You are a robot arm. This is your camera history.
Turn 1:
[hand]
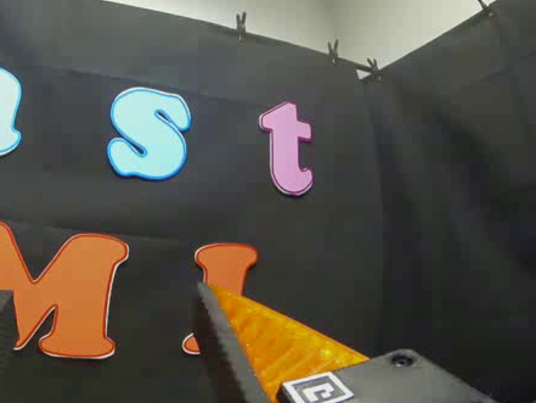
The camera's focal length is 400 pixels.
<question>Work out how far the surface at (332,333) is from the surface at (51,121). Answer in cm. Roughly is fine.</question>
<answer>79cm</answer>
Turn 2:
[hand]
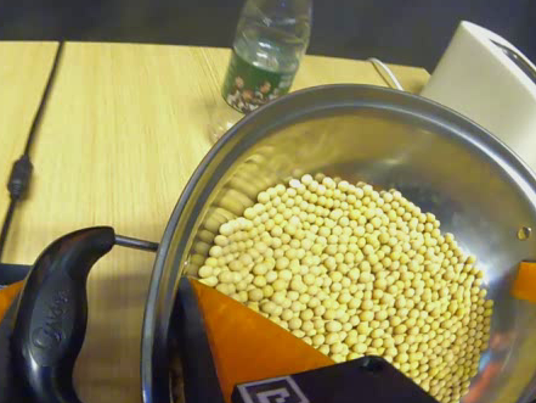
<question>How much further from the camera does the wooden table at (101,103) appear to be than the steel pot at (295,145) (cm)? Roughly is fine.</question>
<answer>14cm</answer>
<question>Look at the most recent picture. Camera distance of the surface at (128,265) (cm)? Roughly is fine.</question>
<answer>25cm</answer>
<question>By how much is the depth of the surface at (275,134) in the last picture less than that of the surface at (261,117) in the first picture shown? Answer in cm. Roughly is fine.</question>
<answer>64cm</answer>
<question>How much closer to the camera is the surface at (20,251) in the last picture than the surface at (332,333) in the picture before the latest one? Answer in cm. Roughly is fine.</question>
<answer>63cm</answer>
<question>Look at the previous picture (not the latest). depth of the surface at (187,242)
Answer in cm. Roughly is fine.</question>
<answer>68cm</answer>
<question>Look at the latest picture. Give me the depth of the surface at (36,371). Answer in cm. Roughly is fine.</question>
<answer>9cm</answer>
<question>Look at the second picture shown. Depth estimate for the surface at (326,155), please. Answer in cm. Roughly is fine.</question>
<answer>24cm</answer>
